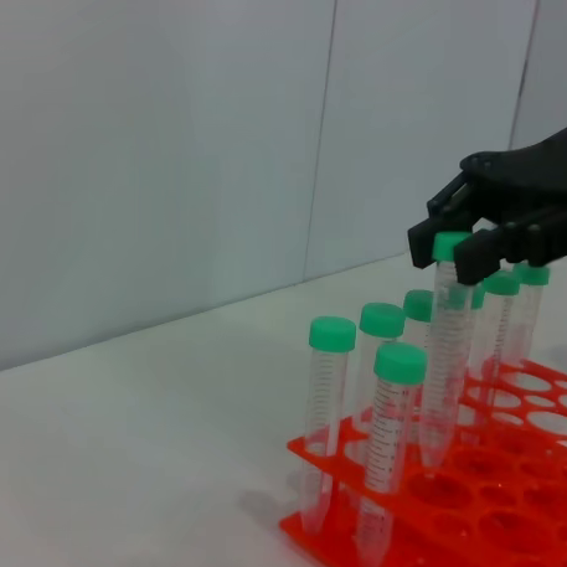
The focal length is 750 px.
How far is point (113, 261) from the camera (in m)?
0.59
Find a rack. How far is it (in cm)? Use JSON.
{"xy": [504, 503], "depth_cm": 34.1}
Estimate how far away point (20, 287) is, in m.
0.54
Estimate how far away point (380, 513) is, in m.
0.34
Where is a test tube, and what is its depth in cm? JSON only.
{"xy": [444, 360], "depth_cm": 34.7}
